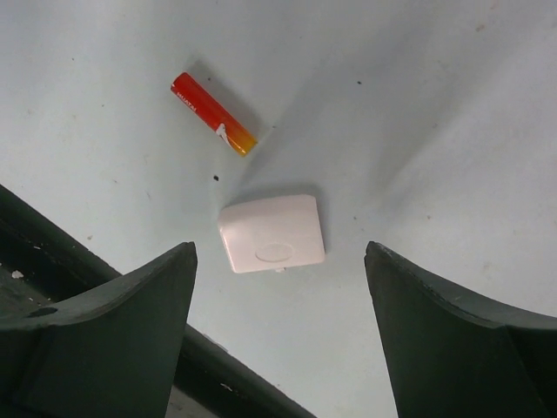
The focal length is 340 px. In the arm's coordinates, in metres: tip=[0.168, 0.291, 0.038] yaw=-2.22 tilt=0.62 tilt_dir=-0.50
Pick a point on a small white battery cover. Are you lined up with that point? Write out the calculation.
Small white battery cover: pixel (272, 233)
Going straight down, the gripper lands at: (285, 232)
Error right in the image: about -0.007 m
Error up in the image: about -0.001 m
Image right, in the arm's axes = (cos(yaw), sin(yaw)) = (cos(-2.22), sin(-2.22)) = (-0.605, -0.797)
Image up, in the arm's axes = (-sin(yaw), cos(yaw)) = (0.797, -0.605)
Move = error right * image right + error up * image up = -0.007 * (-0.605, -0.797) + (-0.001) * (0.797, -0.605) = (0.003, 0.006) m
Goal = tip + move = (0.168, 0.291) + (0.003, 0.006) = (0.171, 0.297) m
Length of the move = sqrt(0.003^2 + 0.006^2) = 0.007 m
Lined up (within 0.02 m)? 0.007 < 0.02, so yes
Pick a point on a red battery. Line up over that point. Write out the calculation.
Red battery: pixel (213, 113)
Going straight down, the gripper lands at: (285, 232)
Error right in the image: about -0.030 m
Error up in the image: about 0.058 m
Image right, in the arm's axes = (cos(yaw), sin(yaw)) = (cos(-2.22), sin(-2.22)) = (-0.605, -0.797)
Image up, in the arm's axes = (-sin(yaw), cos(yaw)) = (0.797, -0.605)
Move = error right * image right + error up * image up = -0.030 * (-0.605, -0.797) + 0.058 * (0.797, -0.605) = (0.064, -0.011) m
Goal = tip + move = (0.168, 0.291) + (0.064, -0.011) = (0.232, 0.280) m
Length of the move = sqrt(0.064^2 + (-0.011)^2) = 0.065 m
Lined up to begin with (within 0.02 m)? 0.065 >= 0.02, so no
